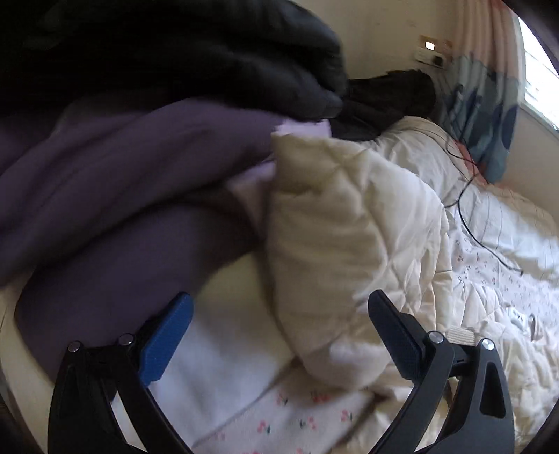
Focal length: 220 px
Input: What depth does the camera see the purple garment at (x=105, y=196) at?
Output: 5.9 cm
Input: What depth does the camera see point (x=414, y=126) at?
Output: 51.5 cm
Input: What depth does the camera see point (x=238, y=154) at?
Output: 11.3 cm
